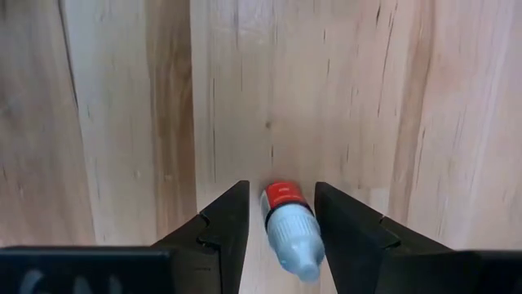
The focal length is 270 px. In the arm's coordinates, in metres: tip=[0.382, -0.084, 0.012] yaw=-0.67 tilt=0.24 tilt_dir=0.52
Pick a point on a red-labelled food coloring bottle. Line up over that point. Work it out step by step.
Red-labelled food coloring bottle: pixel (289, 229)
Where the gripper would land: (287, 195)
Gap right in the picture ≈ -0.003 m
Gap up in the picture ≈ -0.004 m
Picture right, in the arm's axes = (cos(yaw), sin(yaw)) = (cos(-0.67), sin(-0.67)) = (0.784, -0.621)
Picture up, in the arm's axes = (-sin(yaw), cos(yaw)) = (0.621, 0.784)
Move = gap right × picture right + gap up × picture up = -0.003 × (0.784, -0.621) + (-0.004) × (0.621, 0.784) = (-0.005, -0.001) m
New position = tip + move = (0.382, -0.084) + (-0.005, -0.001) = (0.377, -0.085) m
Length of the move = √((-0.005)² + (-0.001)²) = 0.005 m
Lined up before moving (within 0.02 m)? 0.005 < 0.02, so yes
